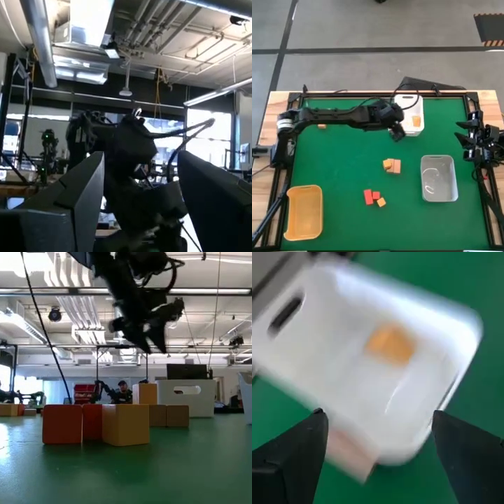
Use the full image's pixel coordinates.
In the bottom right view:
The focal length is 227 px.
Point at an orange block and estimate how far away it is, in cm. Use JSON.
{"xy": [390, 343], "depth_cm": 25.2}
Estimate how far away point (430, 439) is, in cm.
21.9
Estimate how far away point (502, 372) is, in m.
0.226
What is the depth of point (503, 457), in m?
0.063
